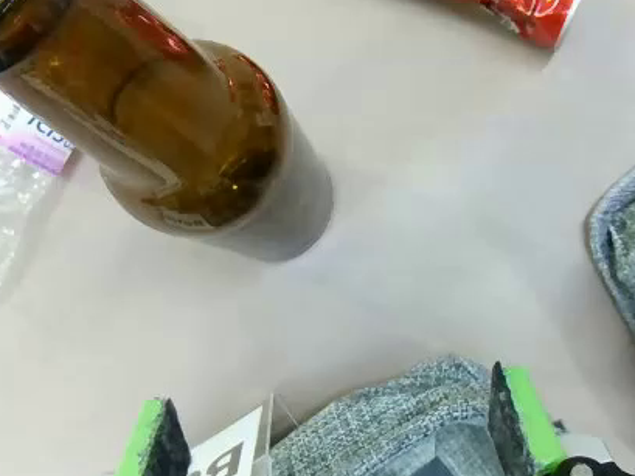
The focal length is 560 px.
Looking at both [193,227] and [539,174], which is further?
[539,174]

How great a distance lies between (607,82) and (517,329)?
0.123 meters

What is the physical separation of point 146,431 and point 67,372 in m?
0.163

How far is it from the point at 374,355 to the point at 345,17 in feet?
0.515

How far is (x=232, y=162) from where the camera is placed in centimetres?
13.8

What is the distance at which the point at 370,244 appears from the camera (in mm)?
242

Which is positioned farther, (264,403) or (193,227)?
(264,403)

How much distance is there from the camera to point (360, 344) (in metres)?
0.237

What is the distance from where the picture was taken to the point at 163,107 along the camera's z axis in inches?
4.44

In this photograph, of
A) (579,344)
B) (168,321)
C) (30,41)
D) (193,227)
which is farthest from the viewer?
(168,321)

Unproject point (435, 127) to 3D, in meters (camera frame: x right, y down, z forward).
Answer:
(0.052, -0.049, 0.243)

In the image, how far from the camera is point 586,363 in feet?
0.730

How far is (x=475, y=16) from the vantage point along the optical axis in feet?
0.806

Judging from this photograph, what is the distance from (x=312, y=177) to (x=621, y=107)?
0.150m

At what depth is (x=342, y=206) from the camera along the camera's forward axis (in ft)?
0.804

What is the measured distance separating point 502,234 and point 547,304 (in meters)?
0.036

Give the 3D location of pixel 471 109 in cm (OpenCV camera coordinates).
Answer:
(6.9, -5.8, 24.1)

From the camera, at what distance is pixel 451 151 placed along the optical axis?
241 millimetres

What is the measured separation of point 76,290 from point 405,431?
0.178 meters

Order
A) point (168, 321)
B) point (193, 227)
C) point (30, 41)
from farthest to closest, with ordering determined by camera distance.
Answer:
1. point (168, 321)
2. point (193, 227)
3. point (30, 41)

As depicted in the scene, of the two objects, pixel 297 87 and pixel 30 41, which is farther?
pixel 297 87

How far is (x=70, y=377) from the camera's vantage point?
0.255m

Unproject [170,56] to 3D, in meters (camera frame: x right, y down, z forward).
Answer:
(-0.030, -0.037, 0.109)
